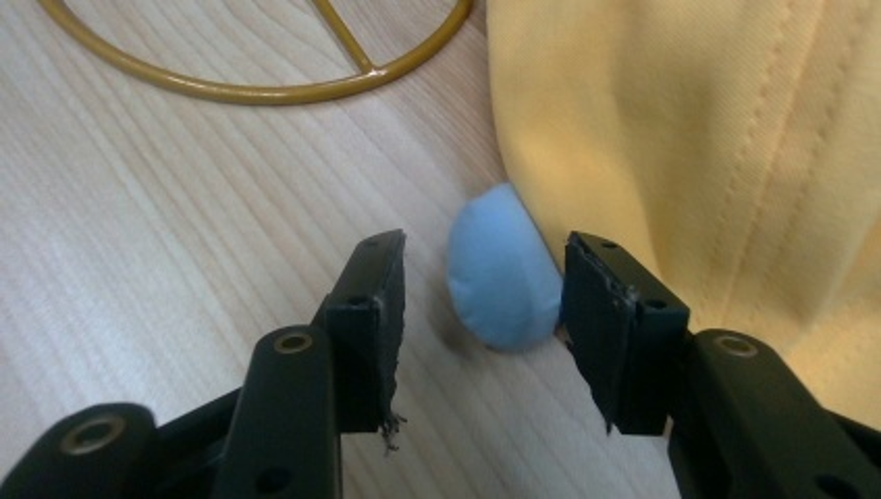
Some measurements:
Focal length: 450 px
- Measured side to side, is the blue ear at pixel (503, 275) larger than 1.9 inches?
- No.
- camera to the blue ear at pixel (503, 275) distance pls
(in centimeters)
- Approximately 11.7 centimeters.
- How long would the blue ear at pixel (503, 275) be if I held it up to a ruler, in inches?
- Approximately 1.6 inches.
